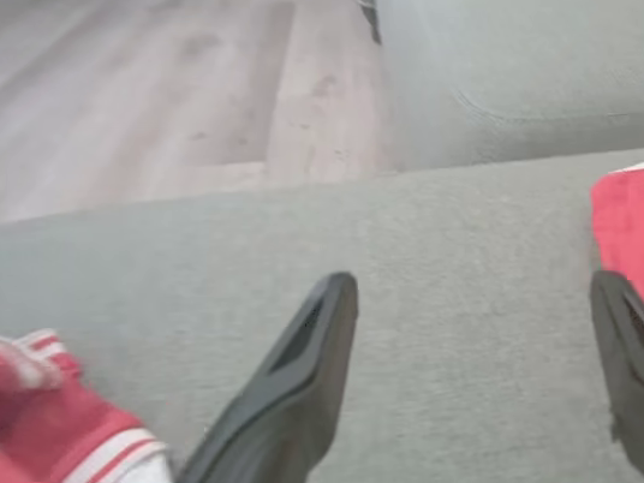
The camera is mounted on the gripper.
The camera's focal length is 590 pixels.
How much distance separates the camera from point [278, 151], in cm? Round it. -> about 124 centimeters
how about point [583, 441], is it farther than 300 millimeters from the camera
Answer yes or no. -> no
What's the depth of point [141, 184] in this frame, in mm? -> about 1198 millimeters
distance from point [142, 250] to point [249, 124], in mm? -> about 1068 millimeters
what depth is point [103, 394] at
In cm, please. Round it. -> about 24 centimeters
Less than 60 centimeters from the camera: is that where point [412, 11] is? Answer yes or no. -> no
